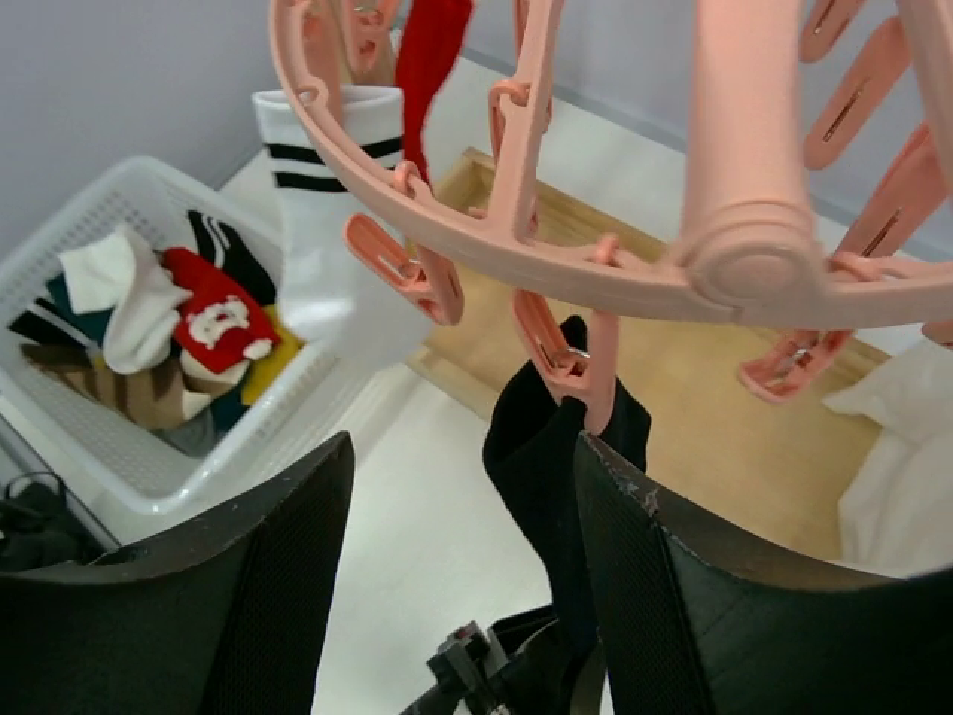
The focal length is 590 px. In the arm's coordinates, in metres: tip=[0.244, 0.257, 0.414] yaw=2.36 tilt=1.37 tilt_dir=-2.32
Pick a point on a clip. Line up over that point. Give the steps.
Clip: pixel (574, 373)
Where the gripper would land: (525, 606)
Gap right in the image ~ 0.031 m
Gap up in the image ~ 0.030 m
Image right, in the arm's axes = (cos(yaw), sin(yaw)) = (cos(2.36), sin(2.36)) = (-0.710, 0.704)
Image up, in the arm's axes = (-sin(yaw), cos(yaw)) = (-0.704, -0.710)
Move = gap right * image right + gap up * image up = 0.031 * (-0.710, 0.704) + 0.030 * (-0.704, -0.710) = (-0.043, 0.001) m
Target = tip + move = (0.244, 0.257) + (-0.043, 0.001) = (0.201, 0.258) m
Length of the move = sqrt((-0.043)**2 + 0.001**2) = 0.043 m
Lined up before moving (within 0.02 m)? 0.043 >= 0.02, so no
